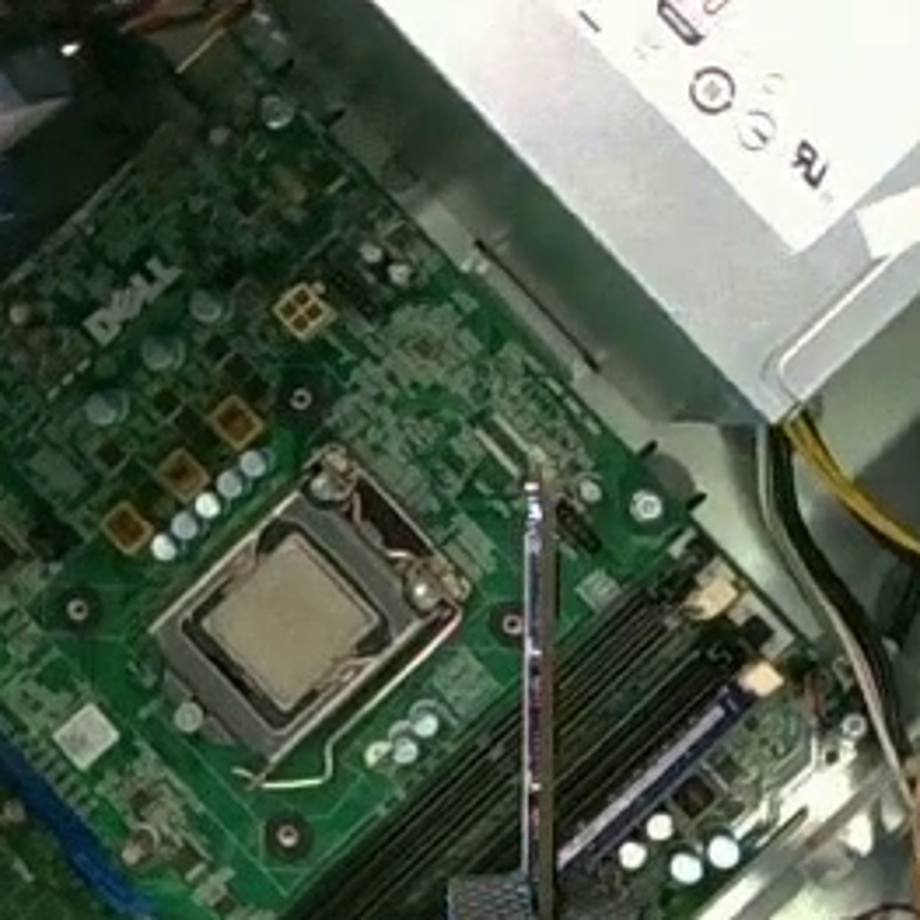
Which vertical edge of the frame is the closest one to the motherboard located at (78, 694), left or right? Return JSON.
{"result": "left"}
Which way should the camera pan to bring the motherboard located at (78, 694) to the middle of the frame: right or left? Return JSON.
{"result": "left"}
